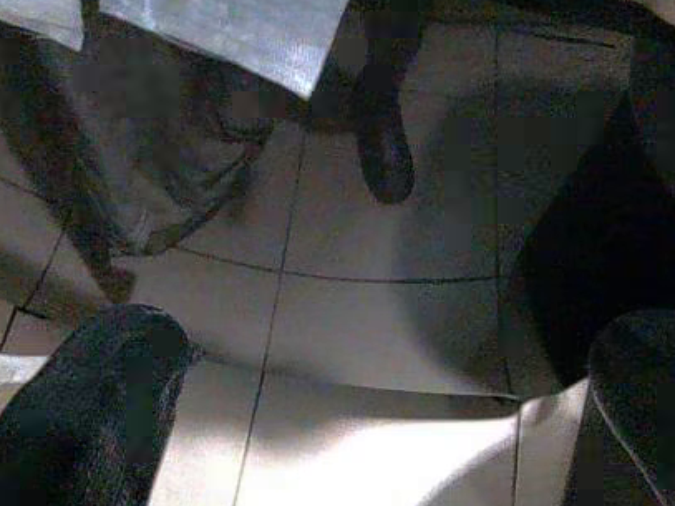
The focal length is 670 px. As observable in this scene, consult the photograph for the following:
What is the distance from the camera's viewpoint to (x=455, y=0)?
0.20m

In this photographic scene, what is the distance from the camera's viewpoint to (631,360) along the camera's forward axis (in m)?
0.09

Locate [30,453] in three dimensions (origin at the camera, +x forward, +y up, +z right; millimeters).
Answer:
(62, -19, -30)

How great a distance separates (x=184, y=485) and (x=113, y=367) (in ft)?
2.08

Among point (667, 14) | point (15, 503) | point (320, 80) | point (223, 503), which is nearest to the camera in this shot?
point (15, 503)

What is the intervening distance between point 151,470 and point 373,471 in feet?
2.03

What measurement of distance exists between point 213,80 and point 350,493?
52.0cm

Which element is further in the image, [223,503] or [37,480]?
[223,503]

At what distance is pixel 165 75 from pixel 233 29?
0.182ft

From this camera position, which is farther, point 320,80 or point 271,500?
point 271,500

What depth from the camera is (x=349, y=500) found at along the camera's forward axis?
2.157ft

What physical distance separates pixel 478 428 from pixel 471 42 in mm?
551

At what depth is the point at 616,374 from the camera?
0.10 metres

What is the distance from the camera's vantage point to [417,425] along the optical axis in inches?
27.17

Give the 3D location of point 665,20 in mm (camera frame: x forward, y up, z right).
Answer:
(198, 68, 97)

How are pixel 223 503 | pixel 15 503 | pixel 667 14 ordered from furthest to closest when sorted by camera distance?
1. pixel 223 503
2. pixel 667 14
3. pixel 15 503

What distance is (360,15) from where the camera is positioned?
0.21m

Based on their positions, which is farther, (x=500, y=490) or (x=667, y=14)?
(x=500, y=490)

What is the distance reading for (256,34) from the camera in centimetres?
20.2

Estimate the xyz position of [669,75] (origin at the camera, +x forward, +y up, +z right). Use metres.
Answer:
(0.219, 0.058, 0.108)

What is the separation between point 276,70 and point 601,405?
14.7cm

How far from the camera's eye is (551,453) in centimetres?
68.7

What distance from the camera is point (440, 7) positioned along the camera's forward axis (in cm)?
20.5
